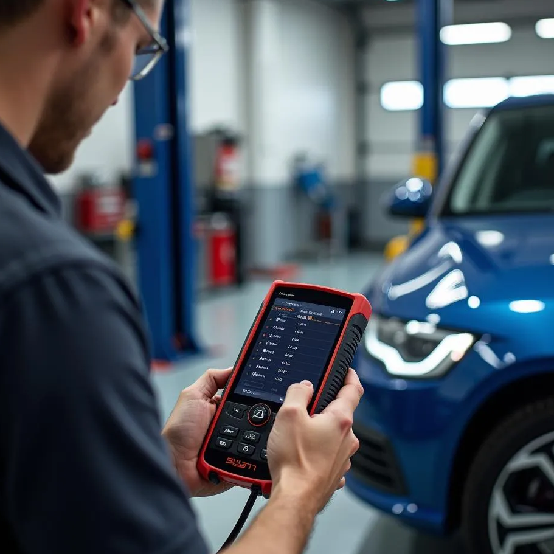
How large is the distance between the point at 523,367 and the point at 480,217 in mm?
898

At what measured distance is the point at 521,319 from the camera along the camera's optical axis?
2.03m

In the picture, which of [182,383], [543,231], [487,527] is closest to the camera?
[487,527]

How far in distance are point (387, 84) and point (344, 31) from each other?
1.09 m

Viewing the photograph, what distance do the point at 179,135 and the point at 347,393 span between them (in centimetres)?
453

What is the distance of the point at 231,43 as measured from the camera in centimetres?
993

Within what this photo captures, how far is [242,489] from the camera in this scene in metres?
1.08

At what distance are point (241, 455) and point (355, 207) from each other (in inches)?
475

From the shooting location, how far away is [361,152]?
1302 cm

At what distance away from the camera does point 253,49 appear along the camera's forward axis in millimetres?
10081

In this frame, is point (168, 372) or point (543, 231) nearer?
point (543, 231)

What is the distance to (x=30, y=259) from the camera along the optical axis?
0.59 metres

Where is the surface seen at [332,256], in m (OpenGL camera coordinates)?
(0.80, 0.30, -11.52)

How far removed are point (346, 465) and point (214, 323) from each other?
5801 mm

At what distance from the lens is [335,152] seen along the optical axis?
42.0ft

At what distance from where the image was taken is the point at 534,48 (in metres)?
11.7

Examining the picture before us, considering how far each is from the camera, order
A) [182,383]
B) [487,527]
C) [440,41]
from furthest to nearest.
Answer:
[440,41] → [182,383] → [487,527]

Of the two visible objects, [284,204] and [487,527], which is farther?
[284,204]

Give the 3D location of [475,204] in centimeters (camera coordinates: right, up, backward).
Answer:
(72, 27, -292)

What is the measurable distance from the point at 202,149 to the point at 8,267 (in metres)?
8.16

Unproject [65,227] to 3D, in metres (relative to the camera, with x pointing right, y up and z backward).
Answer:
(-0.18, 0.04, -0.68)

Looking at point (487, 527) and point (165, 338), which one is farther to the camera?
point (165, 338)

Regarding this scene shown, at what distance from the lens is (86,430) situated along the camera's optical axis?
1.91 feet
